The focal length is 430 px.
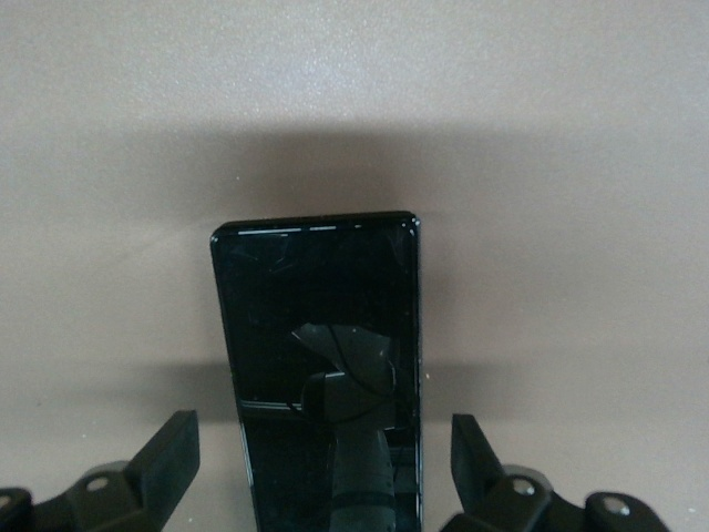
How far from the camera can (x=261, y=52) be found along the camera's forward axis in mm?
133

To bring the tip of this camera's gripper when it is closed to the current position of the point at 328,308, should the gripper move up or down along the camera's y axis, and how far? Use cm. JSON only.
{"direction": "up", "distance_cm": 4.6}

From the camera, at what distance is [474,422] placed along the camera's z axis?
0.137m

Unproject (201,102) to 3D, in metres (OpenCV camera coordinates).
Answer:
(-0.050, -0.053, 0.138)

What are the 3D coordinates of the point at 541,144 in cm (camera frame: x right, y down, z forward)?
(6.2, -4.2, 14.5)

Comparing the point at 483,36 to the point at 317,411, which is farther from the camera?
the point at 317,411

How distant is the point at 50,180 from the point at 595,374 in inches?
8.52

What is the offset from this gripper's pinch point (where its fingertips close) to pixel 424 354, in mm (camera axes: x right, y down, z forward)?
(37, -26, 5)

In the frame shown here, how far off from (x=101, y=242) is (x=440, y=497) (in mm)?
175

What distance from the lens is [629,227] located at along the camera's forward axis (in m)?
0.155

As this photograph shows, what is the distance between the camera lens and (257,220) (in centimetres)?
15.0

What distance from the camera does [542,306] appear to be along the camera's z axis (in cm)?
16.4

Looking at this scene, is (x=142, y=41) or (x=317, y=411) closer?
(x=142, y=41)

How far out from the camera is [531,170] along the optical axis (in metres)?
0.147

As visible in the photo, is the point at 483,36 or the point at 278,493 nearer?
the point at 483,36

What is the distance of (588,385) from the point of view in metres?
0.175

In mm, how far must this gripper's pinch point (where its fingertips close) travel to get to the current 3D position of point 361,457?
18

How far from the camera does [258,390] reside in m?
0.156

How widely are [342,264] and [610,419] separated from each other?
0.136 m

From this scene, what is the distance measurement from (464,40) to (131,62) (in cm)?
10.5

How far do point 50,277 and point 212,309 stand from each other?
2.32 inches

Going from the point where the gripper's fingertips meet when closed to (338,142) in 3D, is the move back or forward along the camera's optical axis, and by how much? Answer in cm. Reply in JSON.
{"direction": "back", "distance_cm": 2.1}

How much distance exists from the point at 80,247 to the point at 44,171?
2.8cm

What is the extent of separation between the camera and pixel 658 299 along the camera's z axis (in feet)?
0.538

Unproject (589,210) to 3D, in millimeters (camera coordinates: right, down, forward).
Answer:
(83, -21, 152)
